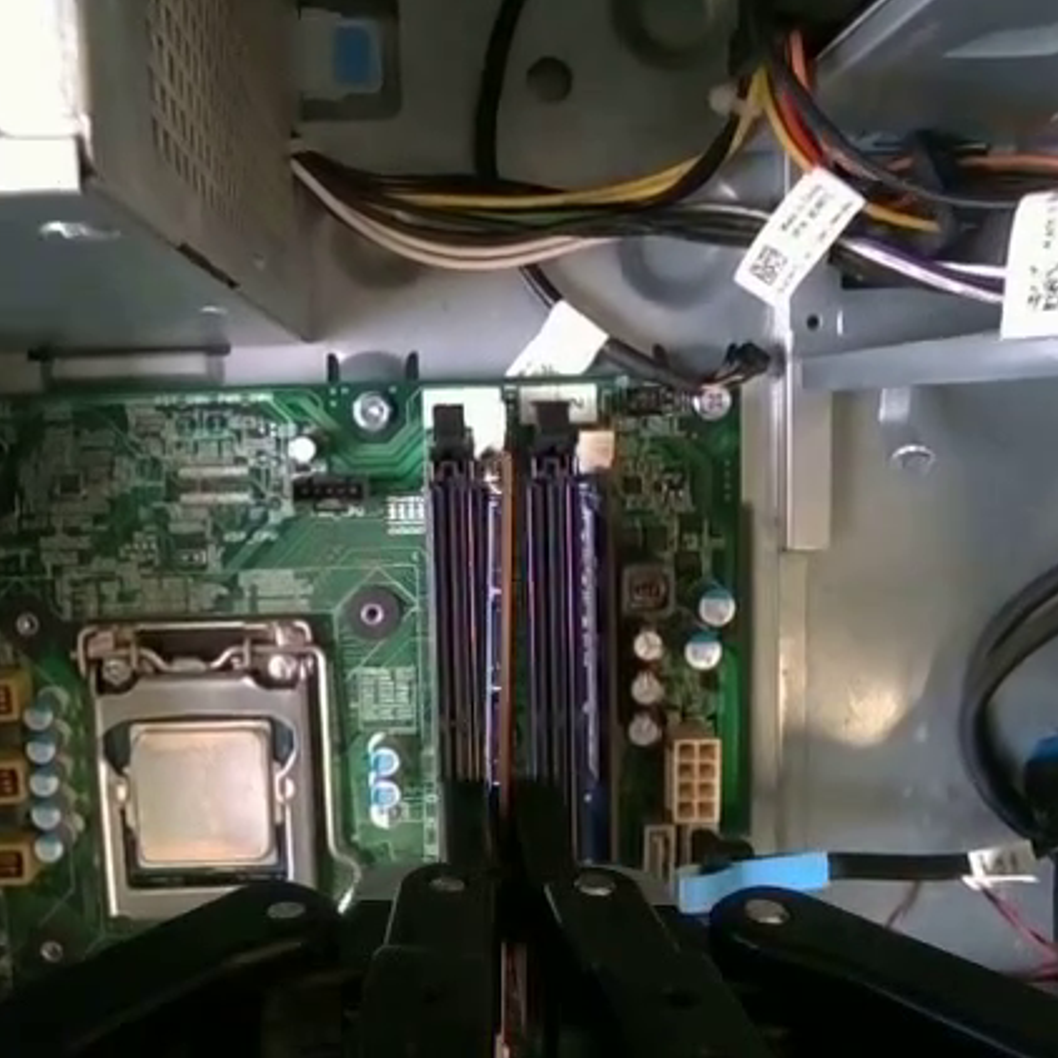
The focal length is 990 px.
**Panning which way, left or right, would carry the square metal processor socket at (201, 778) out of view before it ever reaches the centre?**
right

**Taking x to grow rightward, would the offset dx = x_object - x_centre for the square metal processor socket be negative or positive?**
negative

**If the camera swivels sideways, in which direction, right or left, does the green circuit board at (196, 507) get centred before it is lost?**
left

